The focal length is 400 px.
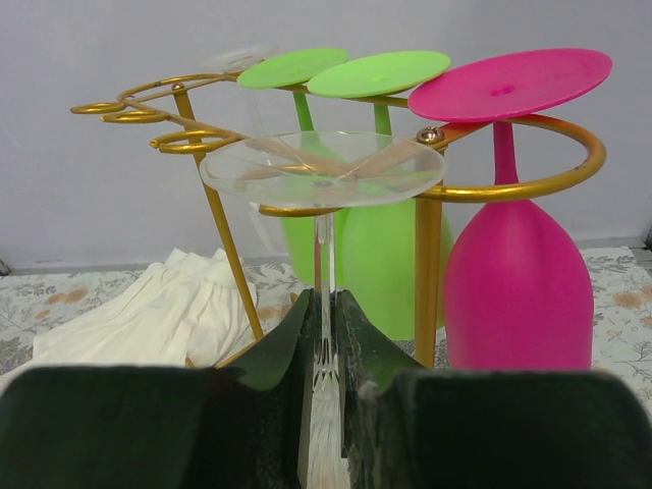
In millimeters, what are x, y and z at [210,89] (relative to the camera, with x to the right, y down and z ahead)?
(-160, -215, 532)

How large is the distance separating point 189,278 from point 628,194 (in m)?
0.630

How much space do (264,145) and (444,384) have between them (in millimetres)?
138

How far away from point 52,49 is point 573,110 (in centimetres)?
68.0

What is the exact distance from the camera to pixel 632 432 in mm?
31

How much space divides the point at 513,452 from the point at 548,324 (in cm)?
18.5

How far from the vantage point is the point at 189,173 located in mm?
619

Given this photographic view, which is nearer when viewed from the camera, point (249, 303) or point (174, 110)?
point (249, 303)

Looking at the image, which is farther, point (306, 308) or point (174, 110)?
point (174, 110)

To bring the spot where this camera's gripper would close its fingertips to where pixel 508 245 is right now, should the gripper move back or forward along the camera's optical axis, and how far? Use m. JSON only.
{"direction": "forward", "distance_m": 0.038}

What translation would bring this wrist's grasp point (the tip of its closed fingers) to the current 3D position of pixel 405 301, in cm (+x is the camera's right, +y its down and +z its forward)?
(4.9, 1.4, 10.4)

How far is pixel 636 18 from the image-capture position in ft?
1.395

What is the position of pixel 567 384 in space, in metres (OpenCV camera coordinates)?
(0.020, 0.012, 0.034)

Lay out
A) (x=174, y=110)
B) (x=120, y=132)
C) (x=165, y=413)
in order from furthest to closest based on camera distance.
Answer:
(x=120, y=132) → (x=174, y=110) → (x=165, y=413)

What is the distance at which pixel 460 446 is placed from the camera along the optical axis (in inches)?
1.20

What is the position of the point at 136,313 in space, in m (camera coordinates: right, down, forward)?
(-0.266, 0.088, 0.546)

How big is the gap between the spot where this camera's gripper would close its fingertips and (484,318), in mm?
95

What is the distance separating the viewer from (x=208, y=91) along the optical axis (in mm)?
535

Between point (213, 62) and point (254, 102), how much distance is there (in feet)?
0.227

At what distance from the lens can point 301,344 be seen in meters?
0.097

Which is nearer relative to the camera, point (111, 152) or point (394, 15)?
point (394, 15)

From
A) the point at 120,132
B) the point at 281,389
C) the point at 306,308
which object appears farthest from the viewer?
the point at 120,132

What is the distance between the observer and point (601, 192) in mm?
556

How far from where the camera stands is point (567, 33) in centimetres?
44.2

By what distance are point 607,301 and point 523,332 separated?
382mm

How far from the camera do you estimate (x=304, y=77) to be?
24.2 cm

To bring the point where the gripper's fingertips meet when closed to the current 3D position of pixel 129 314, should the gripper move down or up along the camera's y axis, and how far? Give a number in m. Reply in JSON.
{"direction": "down", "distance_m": 0.072}
